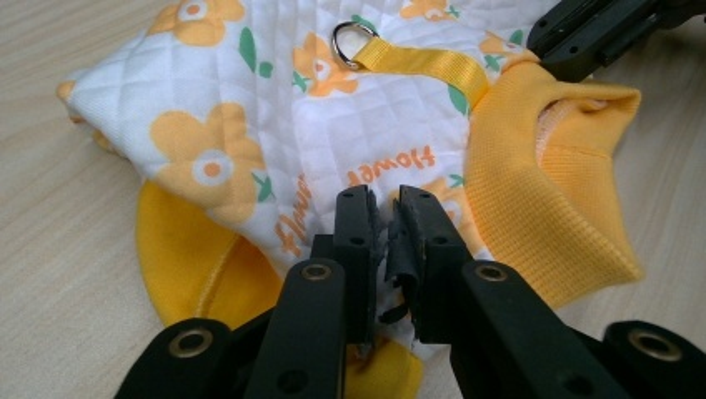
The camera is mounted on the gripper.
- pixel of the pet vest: x=317, y=125
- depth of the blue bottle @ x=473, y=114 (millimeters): no blue bottle in view
